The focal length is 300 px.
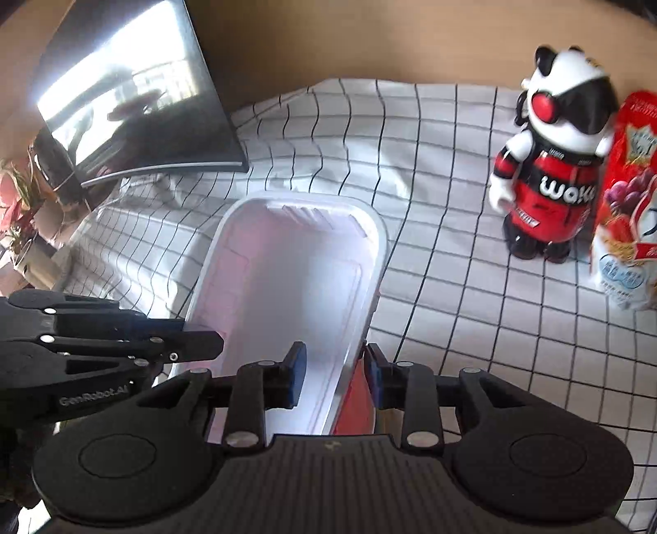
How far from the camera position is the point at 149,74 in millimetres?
304

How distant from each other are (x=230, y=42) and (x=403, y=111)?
0.283m

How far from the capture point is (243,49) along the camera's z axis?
0.349 meters

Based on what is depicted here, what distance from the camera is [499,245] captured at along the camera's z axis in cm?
33.8

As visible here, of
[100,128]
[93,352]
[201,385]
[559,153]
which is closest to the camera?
[201,385]

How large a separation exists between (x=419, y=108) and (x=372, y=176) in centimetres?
11.3

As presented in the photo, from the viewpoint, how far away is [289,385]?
9.5 centimetres

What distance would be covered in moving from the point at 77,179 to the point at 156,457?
3.499 feet

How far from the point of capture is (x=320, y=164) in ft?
1.388

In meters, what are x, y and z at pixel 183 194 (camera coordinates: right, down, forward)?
(-0.296, -0.163, 0.545)

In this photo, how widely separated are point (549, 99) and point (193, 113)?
0.409 metres

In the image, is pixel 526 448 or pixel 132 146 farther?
pixel 132 146

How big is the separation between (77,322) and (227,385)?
123 millimetres

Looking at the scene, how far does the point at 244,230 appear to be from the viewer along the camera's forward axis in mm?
181

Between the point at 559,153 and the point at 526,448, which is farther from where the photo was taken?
the point at 559,153

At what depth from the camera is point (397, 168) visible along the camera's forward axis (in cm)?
36.3

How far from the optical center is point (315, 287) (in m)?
0.170

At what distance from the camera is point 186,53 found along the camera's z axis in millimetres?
263

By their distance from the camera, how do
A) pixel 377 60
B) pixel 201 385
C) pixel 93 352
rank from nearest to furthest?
pixel 201 385
pixel 93 352
pixel 377 60

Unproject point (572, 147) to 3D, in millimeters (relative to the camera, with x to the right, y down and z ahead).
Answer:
(199, -108, 180)

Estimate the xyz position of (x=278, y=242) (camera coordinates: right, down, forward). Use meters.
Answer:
(-0.033, -0.021, 0.185)

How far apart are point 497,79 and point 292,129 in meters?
0.286

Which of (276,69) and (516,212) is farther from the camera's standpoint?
(276,69)
